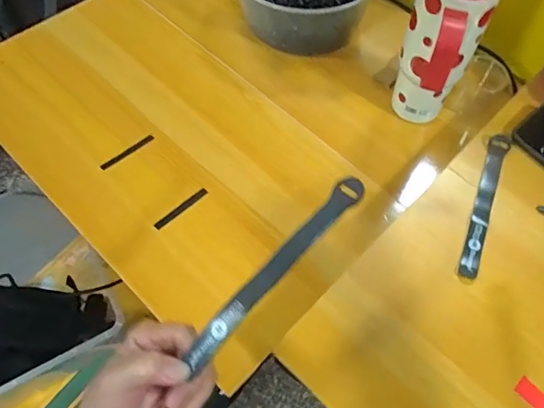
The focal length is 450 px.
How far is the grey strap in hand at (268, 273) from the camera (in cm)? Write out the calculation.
Endpoints: (358, 180), (188, 365)
Actual span ≈ 19.4 cm
Apparent span = √((358 - 188)² + (365 - 180)²) = 251 px
Depth = focal length · actual span / apparent span = 450 · 19.4 / 251 = 34.8 cm
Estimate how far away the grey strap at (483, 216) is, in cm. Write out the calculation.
Endpoints: (502, 134), (464, 277)
Actual span ≈ 17.3 cm
Apparent span = √((502 - 464)² + (277 - 134)²) = 148 px
Depth = focal length · actual span / apparent span = 450 · 17.3 / 148 = 52.6 cm
